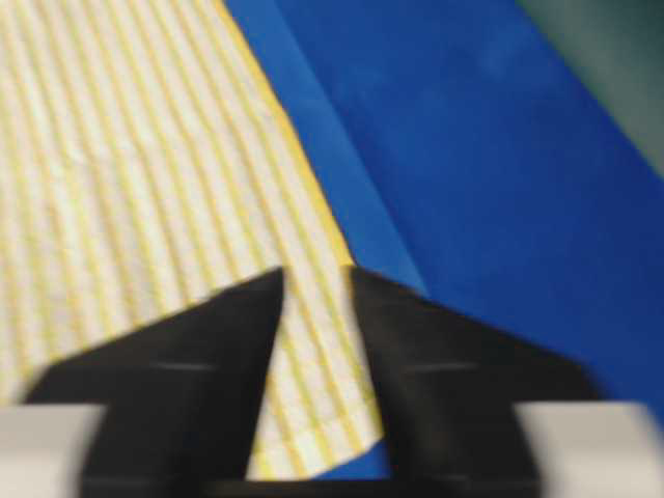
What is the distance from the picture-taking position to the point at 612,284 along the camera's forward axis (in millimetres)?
332

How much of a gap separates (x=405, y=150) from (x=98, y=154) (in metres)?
0.172

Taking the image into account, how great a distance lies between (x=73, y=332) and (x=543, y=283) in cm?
23.0

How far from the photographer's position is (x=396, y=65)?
416 mm

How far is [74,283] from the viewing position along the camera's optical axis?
1.101 ft

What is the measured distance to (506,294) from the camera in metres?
0.331

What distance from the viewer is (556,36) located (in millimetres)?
419

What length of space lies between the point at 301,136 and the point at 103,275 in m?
0.133

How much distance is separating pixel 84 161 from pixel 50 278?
7.5cm

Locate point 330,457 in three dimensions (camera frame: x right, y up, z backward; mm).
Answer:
(1, -86, -294)

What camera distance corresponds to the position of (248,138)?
0.383 m

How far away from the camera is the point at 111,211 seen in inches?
14.07

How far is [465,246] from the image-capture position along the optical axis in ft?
1.136

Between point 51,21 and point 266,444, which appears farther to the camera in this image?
point 51,21

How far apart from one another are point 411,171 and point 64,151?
19.4 centimetres

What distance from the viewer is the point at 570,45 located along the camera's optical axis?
41.2 cm

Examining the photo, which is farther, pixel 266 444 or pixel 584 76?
pixel 584 76

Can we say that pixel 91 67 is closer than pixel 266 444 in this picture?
No

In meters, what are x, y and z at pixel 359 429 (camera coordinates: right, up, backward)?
(0.014, -0.076, -0.300)

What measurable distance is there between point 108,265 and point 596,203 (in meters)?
0.256

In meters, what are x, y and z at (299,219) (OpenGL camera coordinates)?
(-0.015, 0.021, -0.355)
